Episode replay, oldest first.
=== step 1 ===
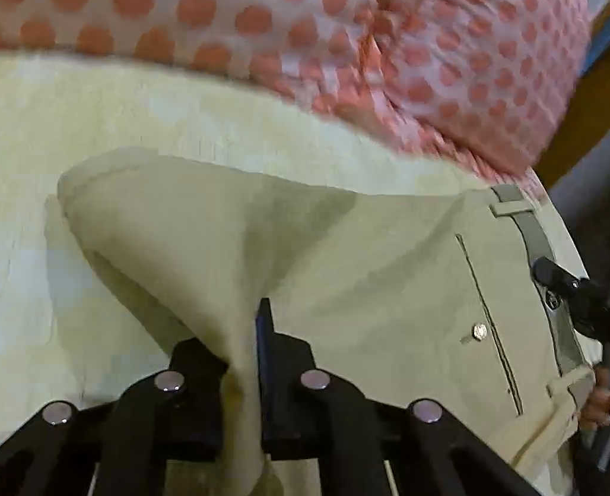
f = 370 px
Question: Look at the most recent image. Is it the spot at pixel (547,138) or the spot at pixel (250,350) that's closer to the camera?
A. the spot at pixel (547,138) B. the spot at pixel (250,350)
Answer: B

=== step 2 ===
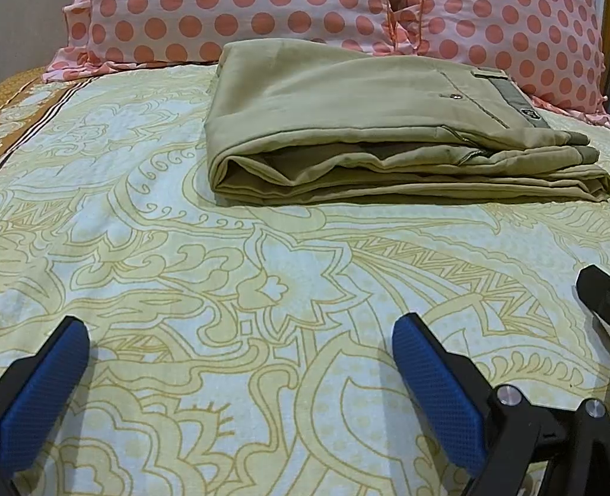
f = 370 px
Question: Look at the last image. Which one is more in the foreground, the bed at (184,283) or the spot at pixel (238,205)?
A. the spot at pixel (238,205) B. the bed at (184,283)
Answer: B

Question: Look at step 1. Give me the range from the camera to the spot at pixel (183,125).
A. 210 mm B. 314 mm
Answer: A

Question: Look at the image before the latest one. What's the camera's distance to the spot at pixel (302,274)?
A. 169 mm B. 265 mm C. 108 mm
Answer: A

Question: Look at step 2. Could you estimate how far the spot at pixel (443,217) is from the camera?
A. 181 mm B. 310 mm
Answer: A

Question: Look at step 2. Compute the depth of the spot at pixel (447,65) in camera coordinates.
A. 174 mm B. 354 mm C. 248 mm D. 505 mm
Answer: B

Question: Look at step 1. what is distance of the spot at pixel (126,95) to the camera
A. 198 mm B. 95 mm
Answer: A

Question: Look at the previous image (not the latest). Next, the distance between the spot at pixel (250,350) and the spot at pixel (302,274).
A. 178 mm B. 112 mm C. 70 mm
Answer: C

